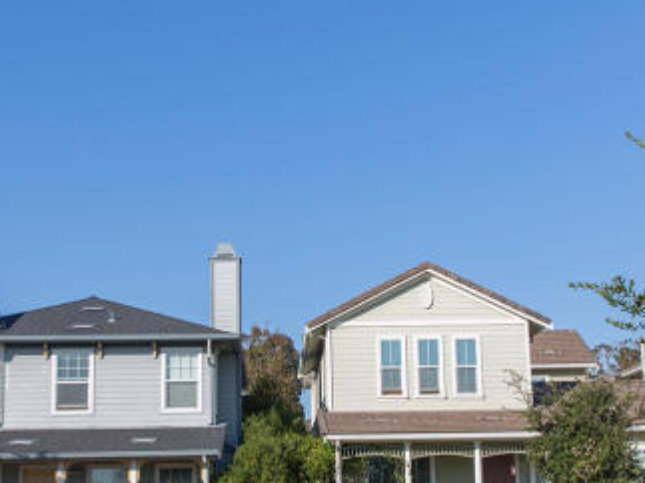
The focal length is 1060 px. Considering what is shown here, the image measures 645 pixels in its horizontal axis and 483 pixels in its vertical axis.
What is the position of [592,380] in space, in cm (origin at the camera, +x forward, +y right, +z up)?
(1648, 415, -217)

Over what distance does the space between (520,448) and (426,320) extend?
4.12 meters

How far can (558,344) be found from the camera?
32.6 meters

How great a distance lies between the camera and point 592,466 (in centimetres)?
1553

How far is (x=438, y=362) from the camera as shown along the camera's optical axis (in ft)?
91.4

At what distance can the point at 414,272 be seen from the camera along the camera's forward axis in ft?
92.0

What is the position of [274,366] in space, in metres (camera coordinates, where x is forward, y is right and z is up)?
(53.70, -2.47, -6.41)

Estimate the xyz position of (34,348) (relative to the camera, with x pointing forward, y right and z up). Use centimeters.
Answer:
(2727, -749, -280)

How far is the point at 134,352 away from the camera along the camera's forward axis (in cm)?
2739

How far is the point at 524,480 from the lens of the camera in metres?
27.3

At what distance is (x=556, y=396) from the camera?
1661 centimetres

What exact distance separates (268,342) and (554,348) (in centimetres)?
3152

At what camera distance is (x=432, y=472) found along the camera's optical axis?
27170mm

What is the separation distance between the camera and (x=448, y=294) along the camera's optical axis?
28.3 metres
